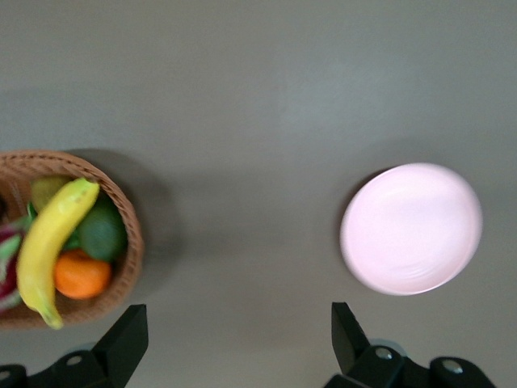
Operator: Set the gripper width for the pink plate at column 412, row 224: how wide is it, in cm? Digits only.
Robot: 21.0
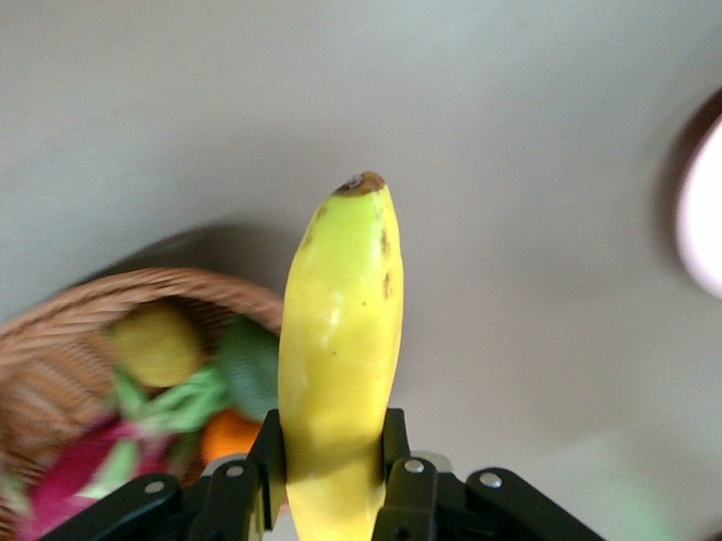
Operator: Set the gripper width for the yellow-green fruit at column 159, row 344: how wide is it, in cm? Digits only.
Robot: 5.6
